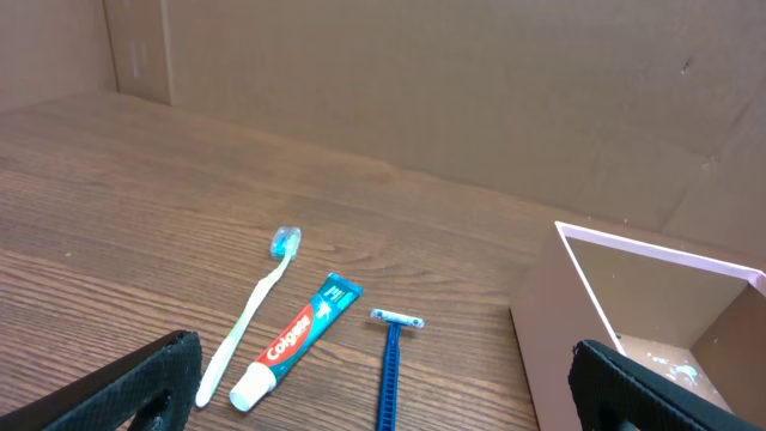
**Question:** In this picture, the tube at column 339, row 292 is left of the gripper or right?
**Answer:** Left.

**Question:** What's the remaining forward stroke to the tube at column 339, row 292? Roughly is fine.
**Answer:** 0.20 metres.

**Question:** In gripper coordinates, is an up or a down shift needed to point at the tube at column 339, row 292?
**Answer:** Down.

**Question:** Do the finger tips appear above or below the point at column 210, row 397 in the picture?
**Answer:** Above.

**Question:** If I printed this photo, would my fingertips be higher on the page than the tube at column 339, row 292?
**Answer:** No.

